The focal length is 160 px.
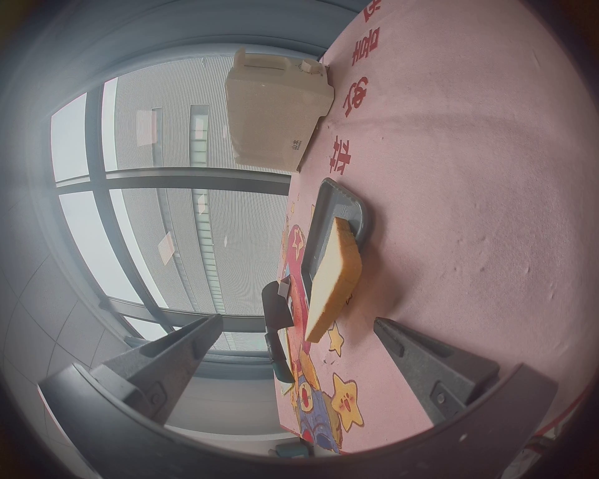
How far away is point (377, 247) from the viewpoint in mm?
111

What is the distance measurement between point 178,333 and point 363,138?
0.20m

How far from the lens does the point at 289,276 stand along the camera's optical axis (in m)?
0.41

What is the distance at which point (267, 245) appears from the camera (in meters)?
1.10

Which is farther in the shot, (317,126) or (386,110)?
(317,126)

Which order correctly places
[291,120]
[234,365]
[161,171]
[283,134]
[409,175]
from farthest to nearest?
[234,365] → [161,171] → [283,134] → [291,120] → [409,175]

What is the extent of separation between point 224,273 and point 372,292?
4.193 feet

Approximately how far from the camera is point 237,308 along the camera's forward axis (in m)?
1.49

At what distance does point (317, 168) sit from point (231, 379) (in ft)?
12.08

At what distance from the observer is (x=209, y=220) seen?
0.92 meters

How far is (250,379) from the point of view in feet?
7.88

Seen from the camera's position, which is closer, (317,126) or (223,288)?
(317,126)

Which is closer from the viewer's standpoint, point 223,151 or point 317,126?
point 317,126

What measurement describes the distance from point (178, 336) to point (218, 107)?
35.51 inches

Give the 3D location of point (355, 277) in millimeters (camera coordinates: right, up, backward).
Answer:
(33, -22, -89)

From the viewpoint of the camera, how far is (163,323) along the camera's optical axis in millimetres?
1265

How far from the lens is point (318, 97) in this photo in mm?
186

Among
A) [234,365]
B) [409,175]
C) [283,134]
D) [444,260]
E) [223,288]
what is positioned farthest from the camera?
[234,365]

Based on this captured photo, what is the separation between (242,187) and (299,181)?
466mm

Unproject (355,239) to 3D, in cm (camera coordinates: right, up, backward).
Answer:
(4.1, 0.0, -11.6)

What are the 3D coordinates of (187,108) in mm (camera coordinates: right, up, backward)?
(-535, 625, -549)

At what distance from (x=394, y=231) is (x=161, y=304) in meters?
2.06

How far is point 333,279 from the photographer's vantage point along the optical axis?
0.10 metres
